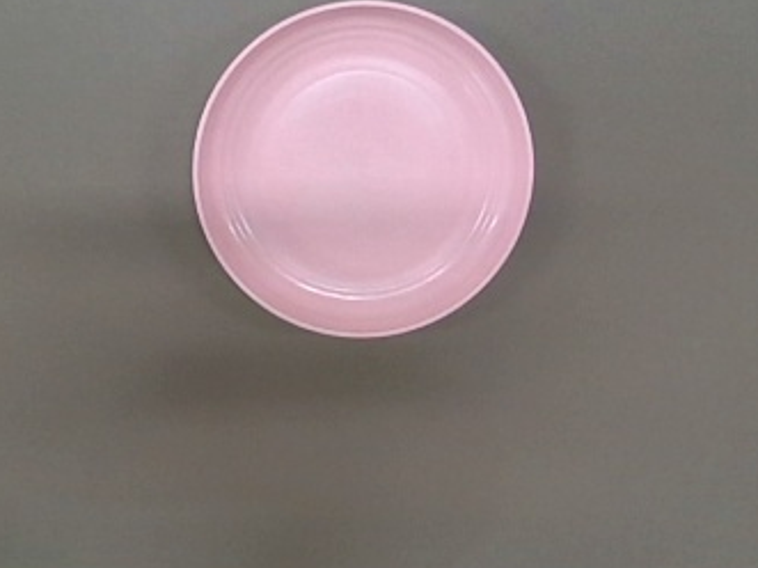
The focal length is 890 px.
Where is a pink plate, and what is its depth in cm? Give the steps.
Location: (365, 159)
Endpoints: (195, 169), (532, 169)
Size in the image = 532 - 195 = 337 px
Physical size ≈ 19.8 cm
Depth = focal length * physical size / size in the image = 890 * 19.8 / 337 = 52.3 cm
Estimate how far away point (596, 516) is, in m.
0.612
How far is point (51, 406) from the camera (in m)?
0.580
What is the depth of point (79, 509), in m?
0.602
